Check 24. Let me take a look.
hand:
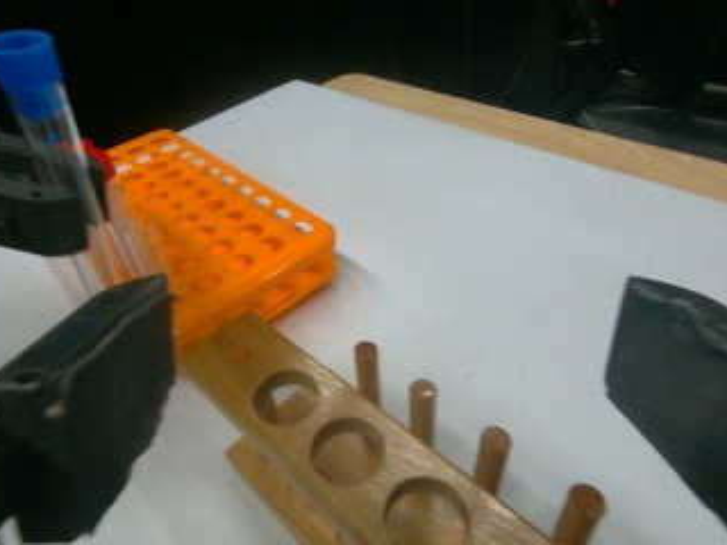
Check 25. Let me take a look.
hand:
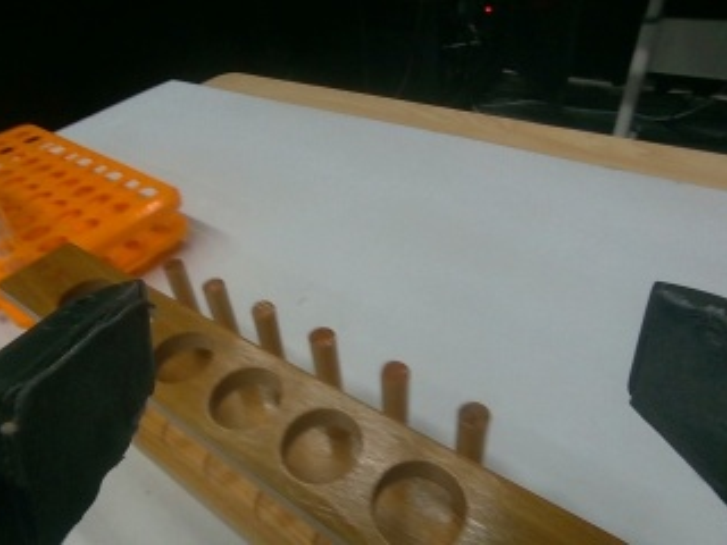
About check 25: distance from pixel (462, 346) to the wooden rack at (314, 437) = 14 cm
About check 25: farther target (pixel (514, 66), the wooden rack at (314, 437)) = Pixel (514, 66)
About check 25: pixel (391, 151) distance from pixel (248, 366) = 33 cm
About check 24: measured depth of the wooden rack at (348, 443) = 16 cm
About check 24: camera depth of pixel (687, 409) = 7 cm
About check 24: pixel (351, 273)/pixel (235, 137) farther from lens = Pixel (235, 137)
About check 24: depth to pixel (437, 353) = 28 cm
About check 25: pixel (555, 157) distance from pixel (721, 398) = 38 cm
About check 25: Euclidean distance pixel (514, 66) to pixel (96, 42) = 154 cm
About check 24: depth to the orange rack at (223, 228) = 31 cm
